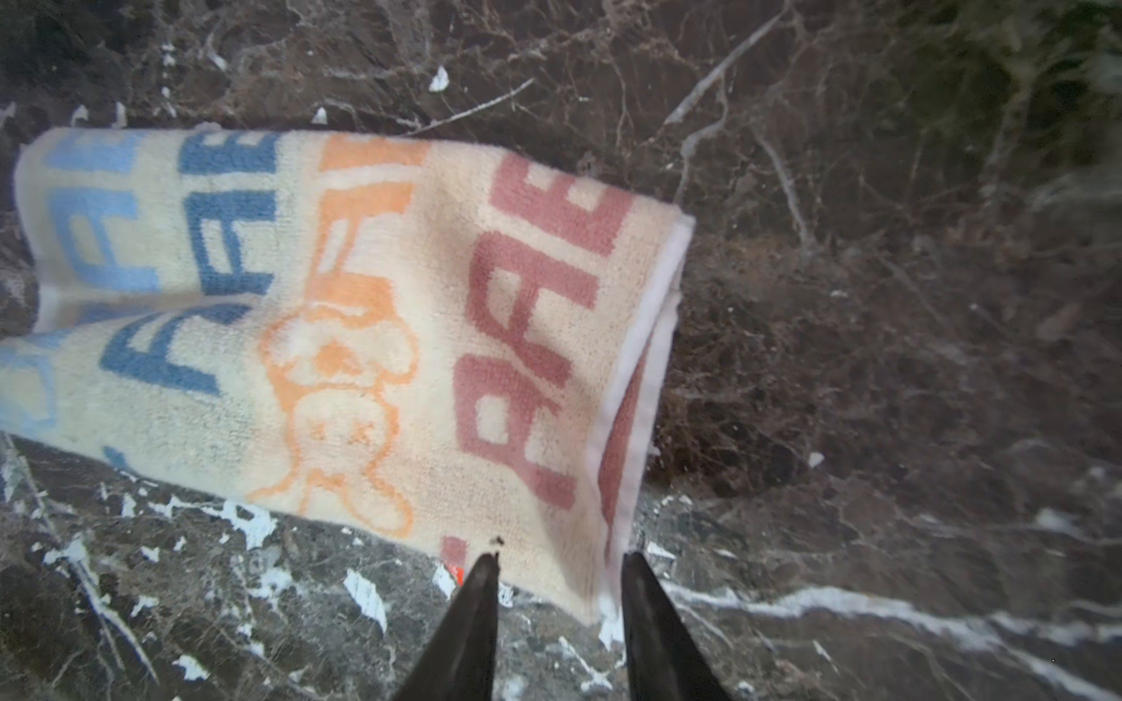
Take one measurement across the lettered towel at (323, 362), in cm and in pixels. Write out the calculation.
Actual span ≈ 12.0 cm
Edge pixels: (276, 510), (397, 139)
Span in the image = √((397 − 276)² + (510 − 139)²) = 390 px
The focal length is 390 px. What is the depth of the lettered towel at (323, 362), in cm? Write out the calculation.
Depth = focal length × actual span ÷ span in the image = 390 × 12.0 ÷ 390 = 12.0 cm
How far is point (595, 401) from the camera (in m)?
0.121
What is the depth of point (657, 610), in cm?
7.3
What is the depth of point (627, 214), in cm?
11.4
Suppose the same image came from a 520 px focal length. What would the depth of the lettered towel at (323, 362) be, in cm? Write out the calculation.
Depth = focal length × actual span ÷ span in the image = 520 × 12.0 ÷ 390 = 16.0 cm
